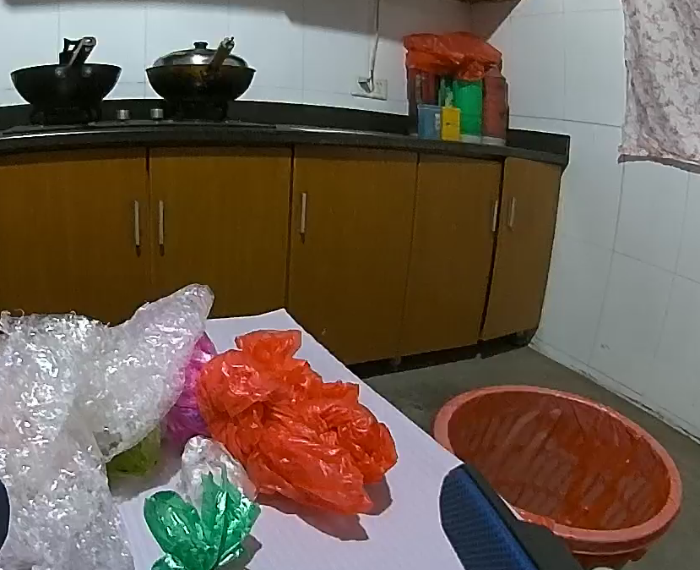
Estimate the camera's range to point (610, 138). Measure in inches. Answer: 66.2 inches from the camera.
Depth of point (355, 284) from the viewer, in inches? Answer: About 60.1 inches.
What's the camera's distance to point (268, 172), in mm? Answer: Depth: 1298 millimeters.
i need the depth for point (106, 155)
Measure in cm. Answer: Estimated at 107.4 centimeters.
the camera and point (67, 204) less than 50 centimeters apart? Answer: no
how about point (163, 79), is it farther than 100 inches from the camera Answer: no
